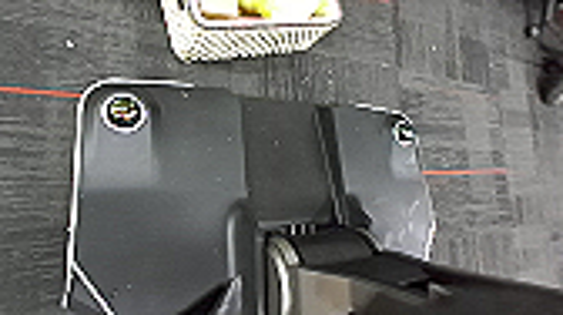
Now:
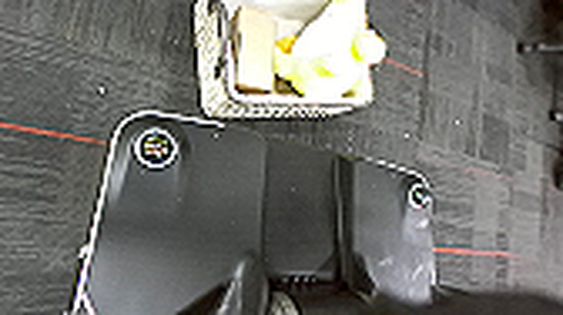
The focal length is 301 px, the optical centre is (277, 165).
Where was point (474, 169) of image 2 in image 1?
[458, 91]
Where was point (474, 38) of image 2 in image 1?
out of view
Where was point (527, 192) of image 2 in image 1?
[515, 110]
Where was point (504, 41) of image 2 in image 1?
out of view
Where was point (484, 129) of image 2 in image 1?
[462, 51]
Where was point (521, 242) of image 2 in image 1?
[516, 159]
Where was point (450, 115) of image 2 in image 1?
[426, 41]
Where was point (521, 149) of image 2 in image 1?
[502, 68]
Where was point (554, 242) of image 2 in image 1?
[547, 155]
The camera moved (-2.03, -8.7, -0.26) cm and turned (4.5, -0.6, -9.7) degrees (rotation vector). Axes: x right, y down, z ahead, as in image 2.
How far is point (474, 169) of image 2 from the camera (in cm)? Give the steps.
Same point in image 1: (458, 91)
Lens distortion: small
Corrected for the turn = (458, 91) rotated by (-4.5, 0.6, 9.7) degrees = (468, 147)
Parallax in y = 147 - 169 = -22 px
Pixels from centre = 147 - 165 = -18 px
Depth = (focal length * move down - pixels from centre * move ahead) / parallax = (301 * (-8.7) - (-18) * (-0.26)) / (-22) = (-2618.7 - 4.68) / (-22) = -2623.38 / (-22) = 119.2 cm
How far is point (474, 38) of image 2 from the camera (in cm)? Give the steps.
Same point in image 1: out of view, so can't triangulate
Estimated depth ~ 122.8 cm
